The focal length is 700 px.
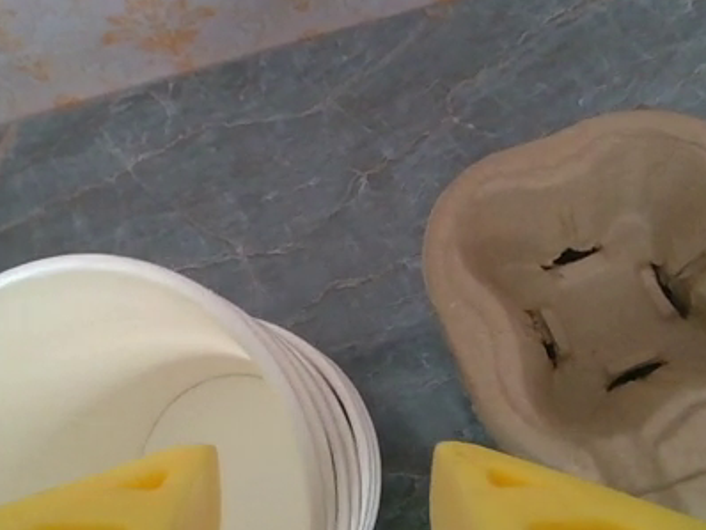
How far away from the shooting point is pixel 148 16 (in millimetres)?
328

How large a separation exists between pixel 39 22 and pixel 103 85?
0.191ft

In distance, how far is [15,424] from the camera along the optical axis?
0.147 metres

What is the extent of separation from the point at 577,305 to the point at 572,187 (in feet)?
0.145

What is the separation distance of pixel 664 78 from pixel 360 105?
14.4 centimetres

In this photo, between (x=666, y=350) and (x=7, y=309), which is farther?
(x=666, y=350)

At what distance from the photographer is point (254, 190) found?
0.343m

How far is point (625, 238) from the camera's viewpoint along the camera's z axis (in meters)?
0.252

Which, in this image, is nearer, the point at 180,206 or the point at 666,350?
the point at 666,350

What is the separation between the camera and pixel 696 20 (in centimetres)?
33.1

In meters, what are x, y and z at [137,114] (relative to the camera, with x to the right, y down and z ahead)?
(-0.117, -0.082, 0.366)

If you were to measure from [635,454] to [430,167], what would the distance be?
0.174 meters

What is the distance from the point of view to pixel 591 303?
248mm

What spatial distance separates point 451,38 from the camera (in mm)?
349

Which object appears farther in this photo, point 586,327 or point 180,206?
point 180,206

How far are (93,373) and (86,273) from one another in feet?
0.138

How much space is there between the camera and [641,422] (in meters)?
0.198

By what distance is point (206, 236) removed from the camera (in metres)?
0.340

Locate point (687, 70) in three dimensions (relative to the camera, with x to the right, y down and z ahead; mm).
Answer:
(157, -92, 325)

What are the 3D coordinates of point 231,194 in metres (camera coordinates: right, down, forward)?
(-0.061, -0.036, 0.344)

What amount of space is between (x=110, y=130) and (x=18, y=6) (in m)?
0.081

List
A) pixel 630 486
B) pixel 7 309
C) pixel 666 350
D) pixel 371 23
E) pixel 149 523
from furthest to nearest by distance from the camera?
pixel 371 23, pixel 666 350, pixel 630 486, pixel 7 309, pixel 149 523

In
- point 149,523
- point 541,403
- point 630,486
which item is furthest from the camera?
point 541,403
